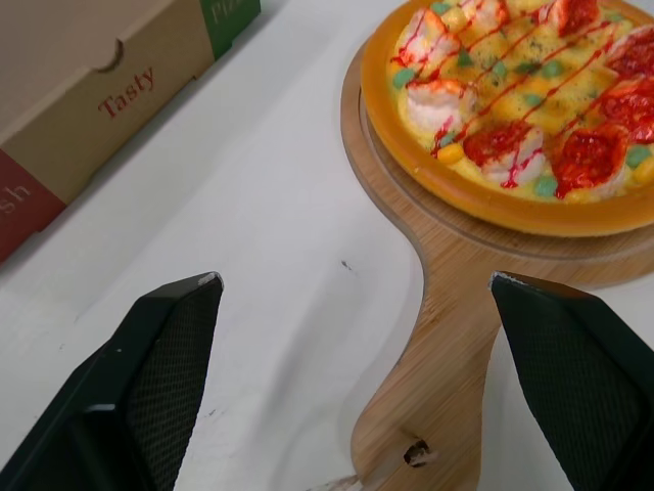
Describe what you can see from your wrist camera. A pizza with an orange-brown crust, red and white chunky toppings and a red sauce drizzle sits on a round wooden board with a handle, on a white surface. Part of a cardboard box in brown, red and green is at the upper left. Two dark gripper fingers with textured inner pads reach in from the lower corners.
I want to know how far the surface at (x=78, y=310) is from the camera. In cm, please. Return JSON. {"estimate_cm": 17.5}
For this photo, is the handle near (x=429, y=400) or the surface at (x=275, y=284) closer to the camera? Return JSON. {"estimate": "handle near (x=429, y=400)"}
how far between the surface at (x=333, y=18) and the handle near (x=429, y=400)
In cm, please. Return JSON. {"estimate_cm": 22.4}
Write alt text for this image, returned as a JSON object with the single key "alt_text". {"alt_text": "A pizza on a wooden serving board beside a cardboard pizza box, seen between two dark gripper fingers."}
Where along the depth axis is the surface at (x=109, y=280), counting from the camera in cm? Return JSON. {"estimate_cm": 18.0}
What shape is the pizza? Round, like a disc
